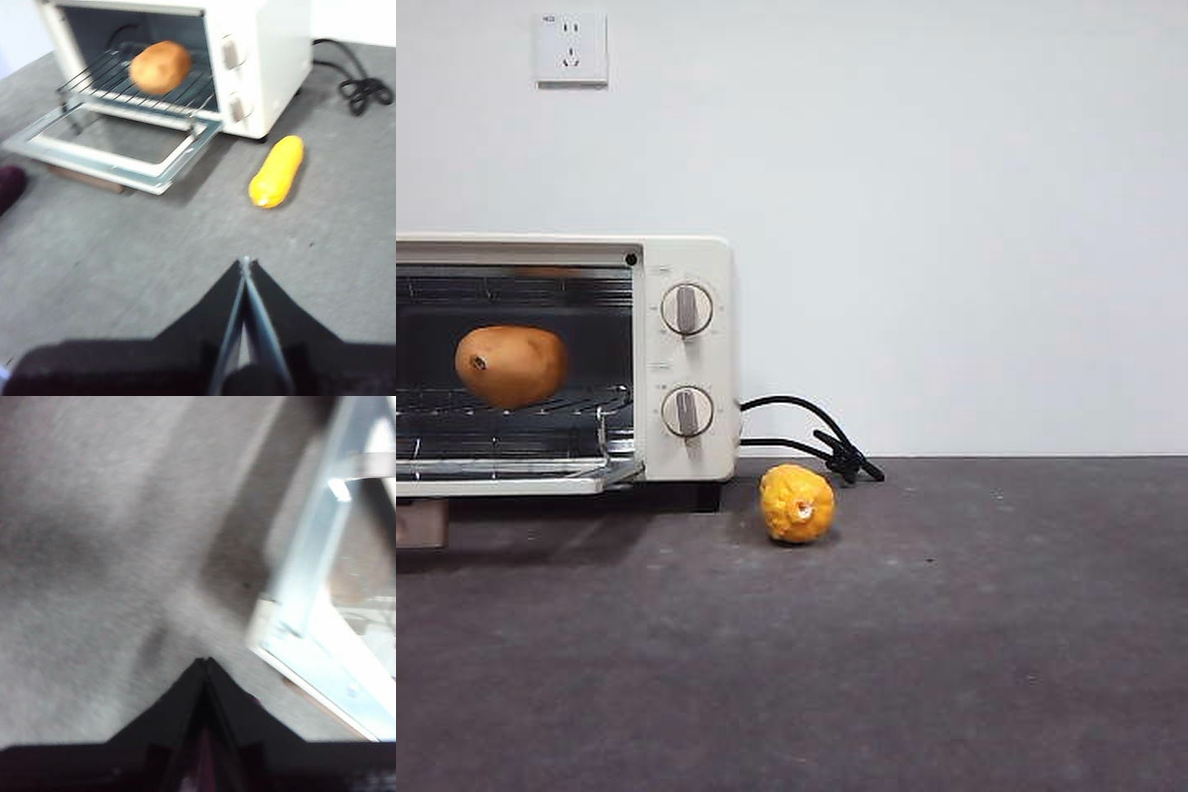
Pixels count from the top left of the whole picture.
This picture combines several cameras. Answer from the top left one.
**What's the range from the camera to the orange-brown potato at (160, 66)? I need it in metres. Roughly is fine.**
It's roughly 0.50 metres from the lens.

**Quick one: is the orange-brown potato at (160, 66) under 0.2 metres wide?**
Yep.

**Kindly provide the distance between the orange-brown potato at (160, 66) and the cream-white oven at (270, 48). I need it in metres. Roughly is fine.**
Somewhere around 0.15 metres.

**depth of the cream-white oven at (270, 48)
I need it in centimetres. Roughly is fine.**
About 47 centimetres.

